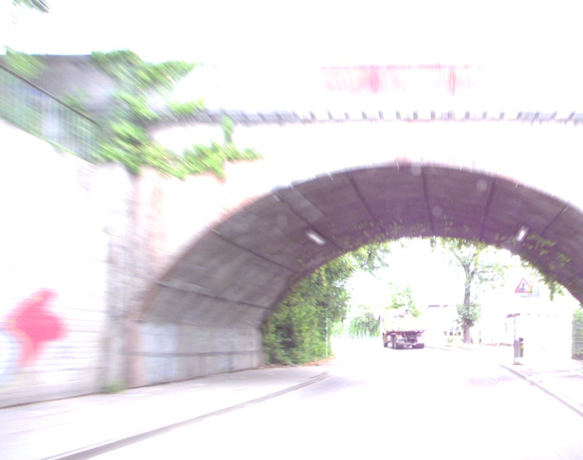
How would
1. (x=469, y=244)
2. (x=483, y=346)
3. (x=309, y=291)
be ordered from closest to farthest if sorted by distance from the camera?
(x=469, y=244) < (x=309, y=291) < (x=483, y=346)

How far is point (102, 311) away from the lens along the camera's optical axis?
1406 cm

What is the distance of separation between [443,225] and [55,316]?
39.6ft

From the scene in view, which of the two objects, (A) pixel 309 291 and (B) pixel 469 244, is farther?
(A) pixel 309 291

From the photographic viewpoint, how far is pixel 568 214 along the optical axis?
12.1 metres

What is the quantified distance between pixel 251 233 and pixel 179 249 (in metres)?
2.10

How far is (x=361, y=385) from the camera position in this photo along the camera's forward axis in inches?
588

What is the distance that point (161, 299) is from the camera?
1511 centimetres

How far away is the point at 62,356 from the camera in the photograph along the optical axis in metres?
12.6

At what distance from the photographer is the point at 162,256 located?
14550 millimetres

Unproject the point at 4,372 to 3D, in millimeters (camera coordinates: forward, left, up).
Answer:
(11370, 5112, -2771)

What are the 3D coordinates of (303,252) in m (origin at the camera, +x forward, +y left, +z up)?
(19.19, -0.53, -0.79)

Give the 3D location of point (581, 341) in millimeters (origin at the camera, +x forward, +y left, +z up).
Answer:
(20952, -13373, -4872)

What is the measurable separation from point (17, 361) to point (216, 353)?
7446 mm

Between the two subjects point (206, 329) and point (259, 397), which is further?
point (206, 329)

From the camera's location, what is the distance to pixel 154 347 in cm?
1541

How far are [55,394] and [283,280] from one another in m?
9.58

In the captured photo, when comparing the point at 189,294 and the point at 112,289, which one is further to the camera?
the point at 189,294

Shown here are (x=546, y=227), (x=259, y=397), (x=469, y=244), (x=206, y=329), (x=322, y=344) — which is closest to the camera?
(x=259, y=397)

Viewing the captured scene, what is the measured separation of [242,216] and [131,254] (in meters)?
2.81

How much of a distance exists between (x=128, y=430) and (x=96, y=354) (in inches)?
203

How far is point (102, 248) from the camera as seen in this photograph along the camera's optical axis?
14461 mm

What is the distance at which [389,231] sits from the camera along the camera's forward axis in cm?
1973
